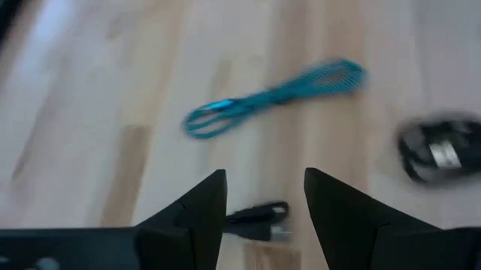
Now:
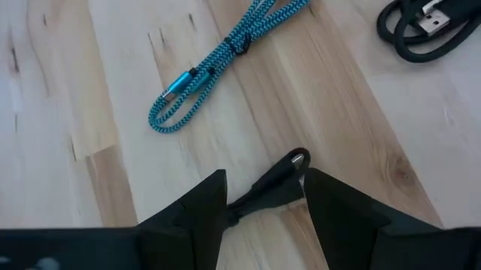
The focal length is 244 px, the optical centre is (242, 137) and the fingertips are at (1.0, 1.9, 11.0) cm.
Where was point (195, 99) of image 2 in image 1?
[226, 121]
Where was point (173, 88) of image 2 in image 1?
[214, 107]
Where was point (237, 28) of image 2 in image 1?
[287, 85]
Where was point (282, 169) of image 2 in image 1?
[261, 212]
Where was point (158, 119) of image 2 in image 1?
[190, 125]
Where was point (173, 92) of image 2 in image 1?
[212, 109]
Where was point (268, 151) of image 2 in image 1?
[261, 188]
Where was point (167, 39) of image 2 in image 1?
[230, 70]
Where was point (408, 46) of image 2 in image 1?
[416, 165]
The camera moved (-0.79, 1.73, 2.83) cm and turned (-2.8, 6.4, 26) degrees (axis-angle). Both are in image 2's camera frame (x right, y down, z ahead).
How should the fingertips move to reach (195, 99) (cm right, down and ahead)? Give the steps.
Same point in image 1: (226, 121)
Lens distortion: small
With the camera's turn undone = (226, 121) rotated by (2.8, -6.4, -26) degrees = (191, 124)
Shift in y = 124 - 99 = 25 px
Pixels from centre = 124 - 137 = -13 px
Depth = (focal length · move down - pixels from centre · move ahead) / shift = (244 · 1.73 - (-13) · 2.83) / 25 = (422.12 - (-36.79)) / 25 = 458.91 / 25 = 18.4 cm
Right of the camera = (x - centre x) · depth / focal length = (195 - 242) · 18.4 / 244 = -3.5 cm
Down from the camera = (y - centre y) · depth / focal length = (99 - 137) · 18.4 / 244 = -2.9 cm
Offset = (right, down, depth) - fingertips = (-3.5, -2.9, 18.4) - (1.0, 1.9, 11.0) = (-4.5, -4.8, 7.4) cm
Is that point where the fingertips would close? no
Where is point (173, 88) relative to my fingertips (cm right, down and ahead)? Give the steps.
Same point in image 1: (214, 107)
Lens distortion: small
With the camera's turn undone = (214, 107) rotated by (2.8, -6.4, -26) degrees = (173, 116)
Shift in y = 116 - 88 = 28 px
Pixels from centre = 116 - 137 = -21 px
Depth = (focal length · move down - pixels from centre · move ahead) / shift = (244 · 1.73 - (-21) · 2.83) / 28 = (422.12 - (-59.43)) / 28 = 481.55 / 28 = 17.2 cm
Right of the camera = (x - centre x) · depth / focal length = (173 - 242) · 17.2 / 244 = -4.9 cm
Down from the camera = (y - centre y) · depth / focal length = (88 - 137) · 17.2 / 244 = -3.5 cm
Offset = (right, down, depth) - fingertips = (-4.9, -3.5, 17.2) - (1.0, 1.9, 11.0) = (-5.9, -5.4, 6.2) cm
Is that point where the fingertips would close? no
